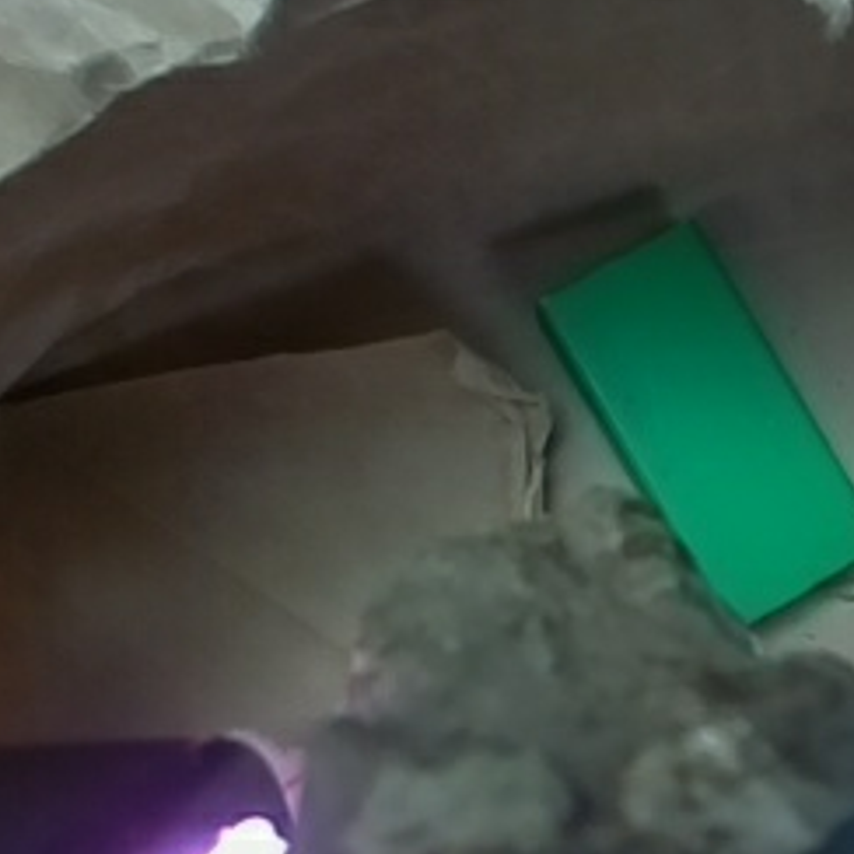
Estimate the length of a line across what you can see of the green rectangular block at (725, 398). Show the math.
Physical span ≈ 3.1 cm
Edge pixels: (620, 461), (783, 365)
Span in pixels = √((783 - 620)² + (461 - 365)²) = 189 px
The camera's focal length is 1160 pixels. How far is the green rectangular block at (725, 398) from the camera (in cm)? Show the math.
Depth = focal length × physical span / span in pixels = 1160 × 3.1 / 189 = 19.0 cm
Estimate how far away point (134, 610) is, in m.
0.20
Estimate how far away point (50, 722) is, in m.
0.20
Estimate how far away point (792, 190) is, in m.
0.21
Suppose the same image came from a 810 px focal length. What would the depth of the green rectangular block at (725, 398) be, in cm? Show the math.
Depth = focal length × physical span / span in pixels = 810 × 3.1 / 189 = 13.3 cm
